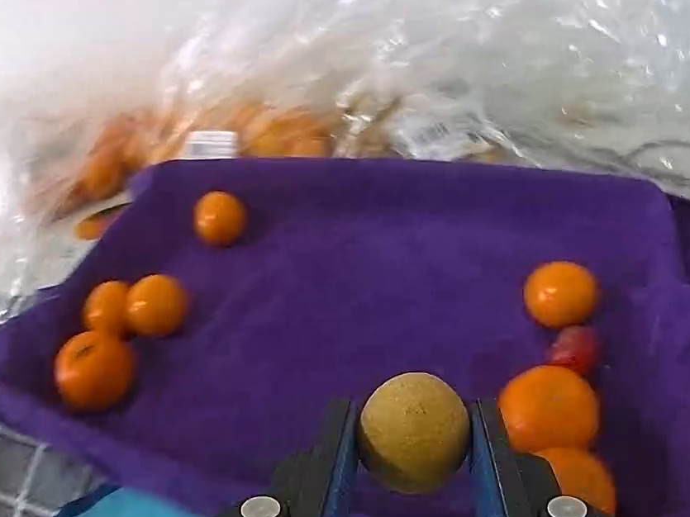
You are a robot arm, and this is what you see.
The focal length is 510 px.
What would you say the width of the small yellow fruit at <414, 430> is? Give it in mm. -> 26
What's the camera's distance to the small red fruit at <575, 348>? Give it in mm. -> 206
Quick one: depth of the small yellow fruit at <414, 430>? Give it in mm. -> 105
